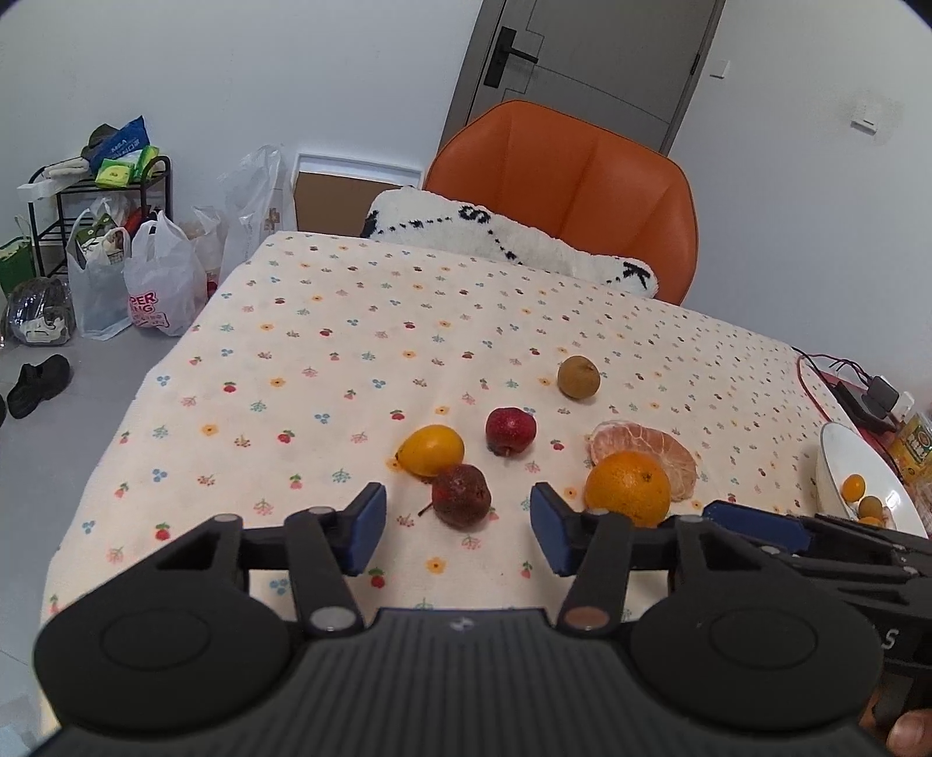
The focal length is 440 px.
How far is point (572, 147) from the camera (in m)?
0.664
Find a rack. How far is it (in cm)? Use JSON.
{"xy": [153, 174], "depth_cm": 109.2}
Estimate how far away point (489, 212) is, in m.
0.644
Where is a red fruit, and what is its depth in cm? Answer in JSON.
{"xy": [509, 430], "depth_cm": 20.7}
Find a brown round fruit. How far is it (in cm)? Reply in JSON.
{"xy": [577, 377], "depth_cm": 25.8}
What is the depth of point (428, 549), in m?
0.166
